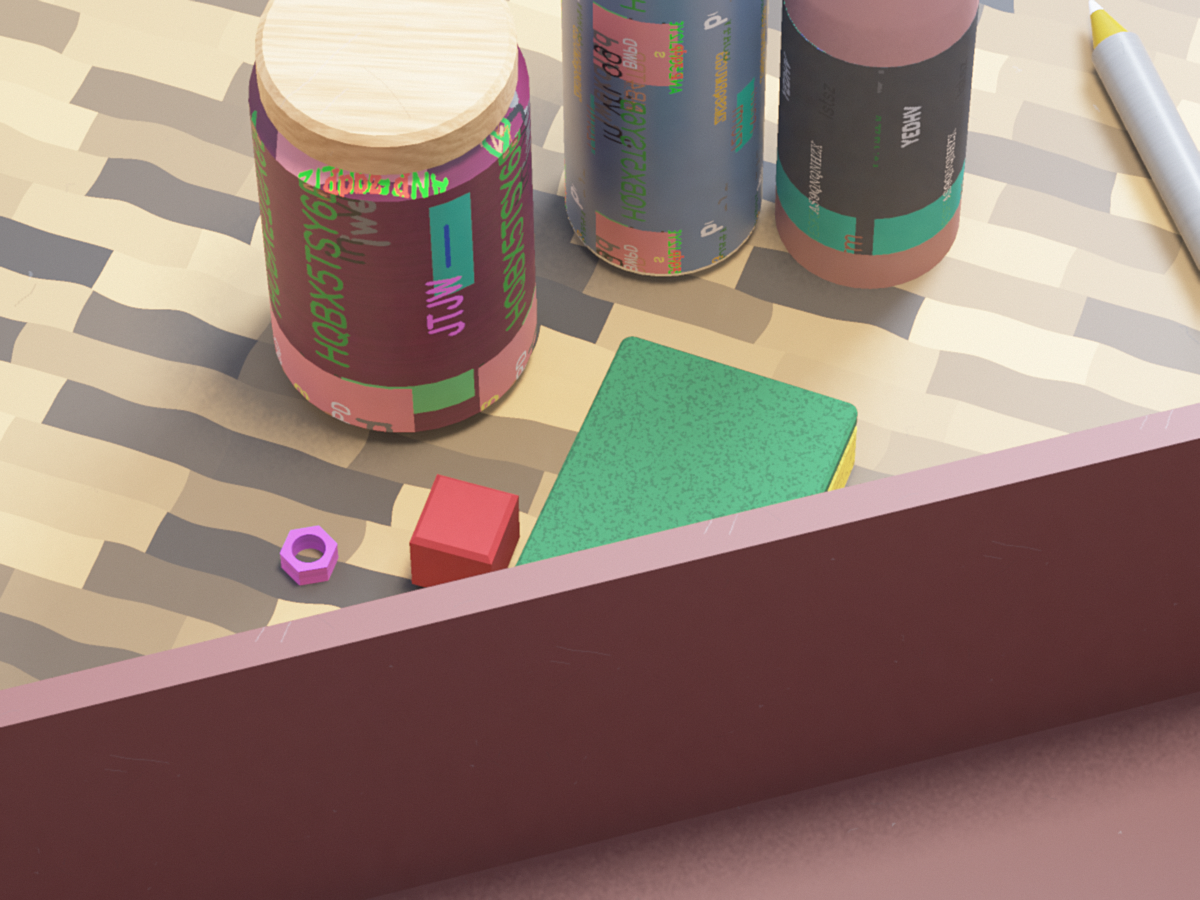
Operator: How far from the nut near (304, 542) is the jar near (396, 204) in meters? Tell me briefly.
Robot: 0.11 m
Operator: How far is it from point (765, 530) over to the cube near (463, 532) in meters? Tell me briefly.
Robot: About 0.14 m.
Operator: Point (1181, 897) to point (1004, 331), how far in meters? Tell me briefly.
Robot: approx 0.18 m
